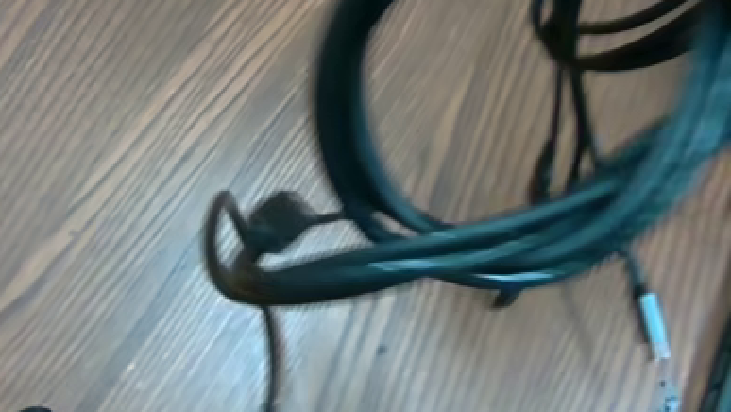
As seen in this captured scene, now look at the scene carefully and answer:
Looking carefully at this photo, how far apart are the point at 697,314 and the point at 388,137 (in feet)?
0.694

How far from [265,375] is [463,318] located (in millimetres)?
114

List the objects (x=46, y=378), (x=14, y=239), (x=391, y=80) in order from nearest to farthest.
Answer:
(x=46, y=378), (x=14, y=239), (x=391, y=80)

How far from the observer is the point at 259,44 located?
0.401 m

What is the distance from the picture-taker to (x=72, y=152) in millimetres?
367

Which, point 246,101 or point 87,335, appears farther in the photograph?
point 246,101

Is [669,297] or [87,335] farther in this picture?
[669,297]

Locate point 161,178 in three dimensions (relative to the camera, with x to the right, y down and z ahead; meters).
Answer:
(-0.120, -0.016, 0.364)

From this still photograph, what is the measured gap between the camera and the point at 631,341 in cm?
34.6

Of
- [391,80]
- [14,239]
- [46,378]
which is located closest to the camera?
[46,378]

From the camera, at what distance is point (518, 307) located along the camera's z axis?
349 mm

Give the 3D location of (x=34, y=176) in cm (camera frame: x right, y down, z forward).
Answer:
(-19.3, -1.7, 36.0)

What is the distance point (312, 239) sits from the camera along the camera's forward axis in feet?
1.174

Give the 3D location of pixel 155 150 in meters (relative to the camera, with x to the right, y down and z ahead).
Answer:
(-0.126, -0.033, 0.370)

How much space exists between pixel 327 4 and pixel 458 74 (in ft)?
0.326

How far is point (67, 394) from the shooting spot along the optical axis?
0.318 metres

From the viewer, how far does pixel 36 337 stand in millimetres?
327

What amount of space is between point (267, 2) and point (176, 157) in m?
0.124

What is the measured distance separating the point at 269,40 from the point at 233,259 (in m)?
0.149

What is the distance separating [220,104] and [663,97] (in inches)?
11.35

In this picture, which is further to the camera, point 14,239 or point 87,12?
point 87,12

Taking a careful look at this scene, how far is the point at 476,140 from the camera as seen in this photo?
38.6cm

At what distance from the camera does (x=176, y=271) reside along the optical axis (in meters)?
0.344
